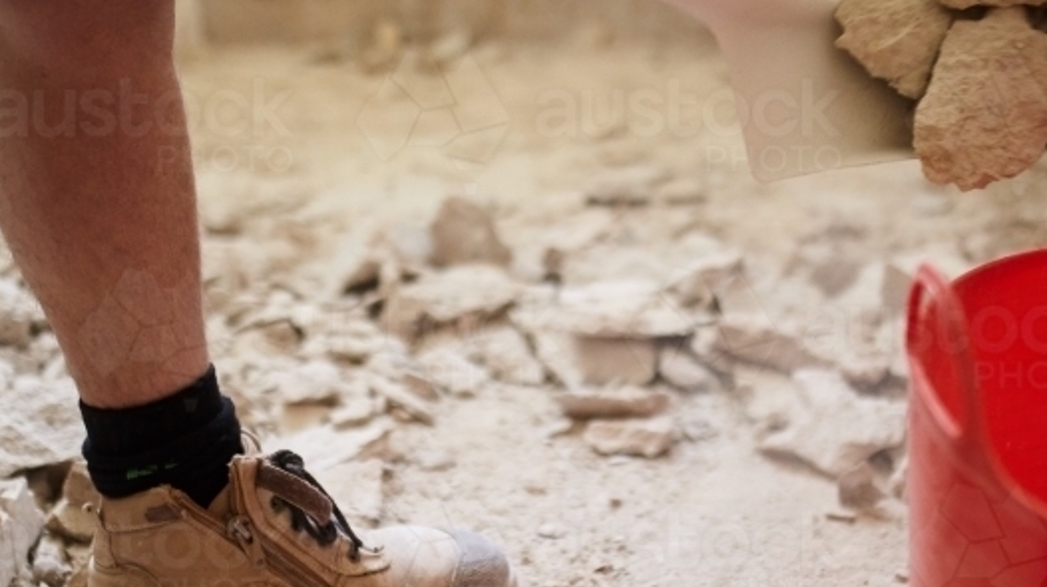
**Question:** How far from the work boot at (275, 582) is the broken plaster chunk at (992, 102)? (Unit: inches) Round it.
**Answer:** They're about 21 in apart.

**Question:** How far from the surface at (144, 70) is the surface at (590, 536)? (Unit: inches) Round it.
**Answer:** They're about 20 in apart.

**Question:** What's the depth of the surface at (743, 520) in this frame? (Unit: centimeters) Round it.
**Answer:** 143 cm or so.

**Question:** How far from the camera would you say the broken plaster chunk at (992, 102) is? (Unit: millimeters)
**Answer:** The depth is 1153 mm.

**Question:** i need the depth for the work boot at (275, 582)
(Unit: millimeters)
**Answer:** I'd say 1211 mm.

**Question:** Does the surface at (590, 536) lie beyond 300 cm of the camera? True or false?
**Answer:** False

